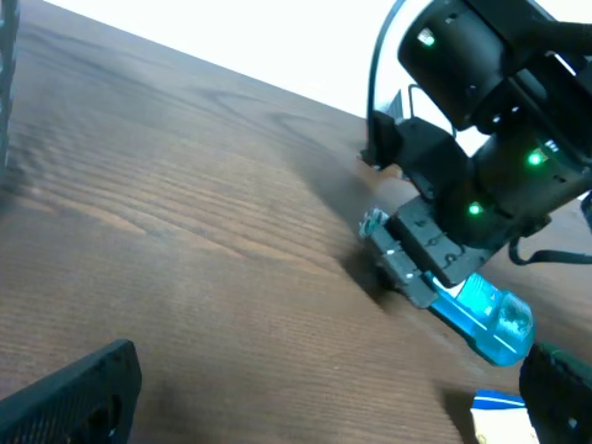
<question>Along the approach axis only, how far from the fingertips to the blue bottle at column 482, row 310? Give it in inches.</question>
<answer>7.1 inches.</answer>
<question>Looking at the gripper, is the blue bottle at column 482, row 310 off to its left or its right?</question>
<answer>Right.</answer>
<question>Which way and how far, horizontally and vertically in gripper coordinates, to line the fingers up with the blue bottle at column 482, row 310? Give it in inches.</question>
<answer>4.8 inches right, 5.0 inches down.</answer>
